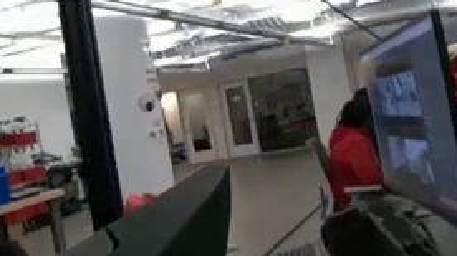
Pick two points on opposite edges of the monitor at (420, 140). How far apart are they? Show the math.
True span: about 41.5 cm
Opposite edges: (398, 30), (435, 212)
Apparent span = sqrt((435 - 398)^2 + (212 - 30)^2) = 186 px
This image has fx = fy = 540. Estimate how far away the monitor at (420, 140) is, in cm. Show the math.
Distance = focal length * true span / apparent span = 540 * 41.5 / 186 = 120.5 cm
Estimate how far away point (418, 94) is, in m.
1.15
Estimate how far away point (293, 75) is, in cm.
561.9
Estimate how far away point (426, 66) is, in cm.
107.0
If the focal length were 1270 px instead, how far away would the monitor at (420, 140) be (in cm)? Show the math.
Distance = focal length * true span / apparent span = 1270 * 41.5 / 186 = 283.4 cm
